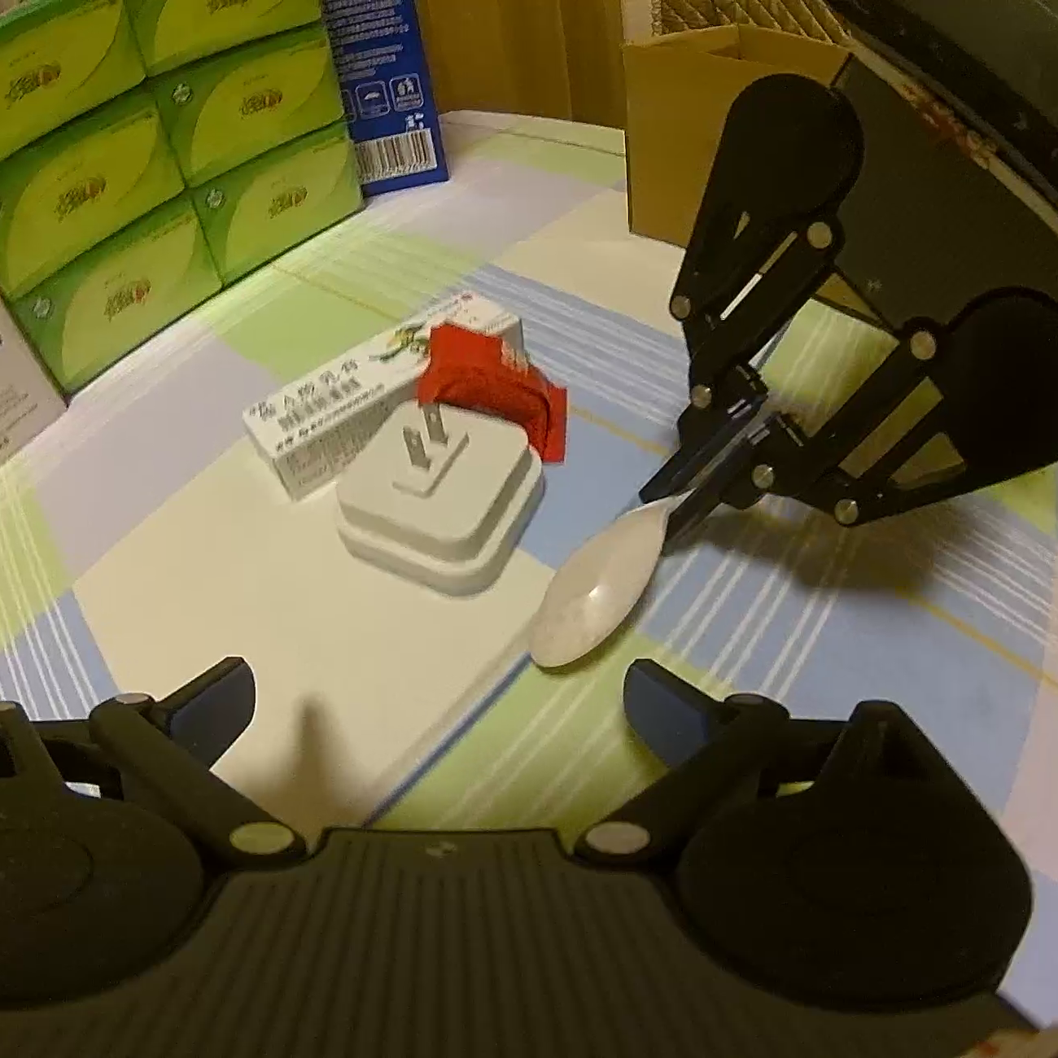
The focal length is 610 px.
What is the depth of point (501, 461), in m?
0.204
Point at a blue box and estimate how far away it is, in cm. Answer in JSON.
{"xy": [382, 63], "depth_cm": 35.3}
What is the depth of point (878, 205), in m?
0.112
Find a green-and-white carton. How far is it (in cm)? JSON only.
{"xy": [229, 108], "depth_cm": 29.7}
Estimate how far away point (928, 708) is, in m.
0.145
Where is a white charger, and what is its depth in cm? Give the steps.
Location: (441, 494)
Edges: (356, 458), (524, 526)
Apparent size = sqrt((524 - 356)^2 + (526 - 458)^2) = 181 px
Actual size: about 6.3 cm
Distance from the camera = focal length * actual size / apparent size = 610 * 6.3 / 181 = 21.2 cm
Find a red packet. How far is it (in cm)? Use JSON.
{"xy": [477, 373], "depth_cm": 22.4}
